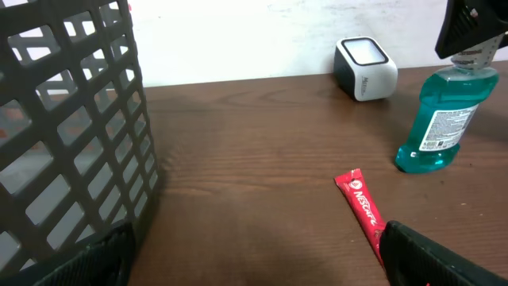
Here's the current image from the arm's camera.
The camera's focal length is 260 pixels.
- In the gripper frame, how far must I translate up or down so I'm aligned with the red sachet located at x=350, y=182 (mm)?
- Down by 108 millimetres.
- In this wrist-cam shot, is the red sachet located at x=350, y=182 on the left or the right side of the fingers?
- Right.
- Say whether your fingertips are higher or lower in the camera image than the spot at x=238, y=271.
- Higher.
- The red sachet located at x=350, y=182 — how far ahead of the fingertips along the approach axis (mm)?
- 190 millimetres.
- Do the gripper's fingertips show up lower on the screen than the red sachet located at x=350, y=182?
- Yes.
